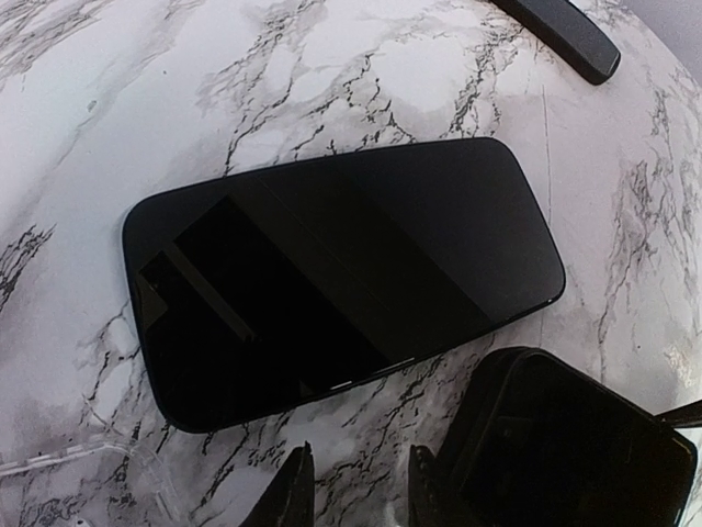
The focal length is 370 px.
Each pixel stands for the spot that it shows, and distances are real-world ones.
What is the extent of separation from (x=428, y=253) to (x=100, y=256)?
0.108 m

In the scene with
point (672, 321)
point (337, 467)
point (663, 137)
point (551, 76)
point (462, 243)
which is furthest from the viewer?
point (663, 137)

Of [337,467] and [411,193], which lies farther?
[411,193]

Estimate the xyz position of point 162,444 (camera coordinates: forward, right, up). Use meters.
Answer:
(0.091, -0.058, -0.051)

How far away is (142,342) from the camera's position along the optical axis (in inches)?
3.49

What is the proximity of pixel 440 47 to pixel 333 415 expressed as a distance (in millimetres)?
172

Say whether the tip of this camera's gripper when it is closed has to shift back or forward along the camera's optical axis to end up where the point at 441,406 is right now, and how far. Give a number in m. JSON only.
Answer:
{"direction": "forward", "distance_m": 0.019}

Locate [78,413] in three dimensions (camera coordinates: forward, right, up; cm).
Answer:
(8.6, -8.7, -4.4)

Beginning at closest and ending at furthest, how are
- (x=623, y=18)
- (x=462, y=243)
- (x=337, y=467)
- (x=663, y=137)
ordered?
(x=337, y=467), (x=462, y=243), (x=663, y=137), (x=623, y=18)

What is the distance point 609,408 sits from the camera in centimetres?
10.9

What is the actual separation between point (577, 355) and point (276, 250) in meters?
0.121

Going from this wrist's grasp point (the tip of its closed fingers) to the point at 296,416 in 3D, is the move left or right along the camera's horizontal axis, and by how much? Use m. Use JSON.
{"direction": "left", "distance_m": 0.019}

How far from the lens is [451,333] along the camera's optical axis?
11.1 centimetres

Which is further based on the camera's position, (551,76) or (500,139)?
(551,76)

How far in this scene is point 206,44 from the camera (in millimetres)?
133

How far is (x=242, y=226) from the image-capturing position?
0.104m

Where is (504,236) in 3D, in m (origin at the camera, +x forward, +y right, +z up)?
(0.125, 0.052, 0.012)

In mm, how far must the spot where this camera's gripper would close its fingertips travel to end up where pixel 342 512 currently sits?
21

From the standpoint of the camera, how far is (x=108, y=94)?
0.117 metres

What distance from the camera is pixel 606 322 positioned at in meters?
0.136

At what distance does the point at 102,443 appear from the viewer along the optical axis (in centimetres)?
8.6

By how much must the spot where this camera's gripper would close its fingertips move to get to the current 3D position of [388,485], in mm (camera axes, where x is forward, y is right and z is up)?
(8, 9, -13)

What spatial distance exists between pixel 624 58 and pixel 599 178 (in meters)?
0.177

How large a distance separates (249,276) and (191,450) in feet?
0.180

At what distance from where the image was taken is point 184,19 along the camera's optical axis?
0.135 m

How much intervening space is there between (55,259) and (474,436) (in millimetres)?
145

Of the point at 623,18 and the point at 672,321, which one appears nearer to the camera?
the point at 672,321
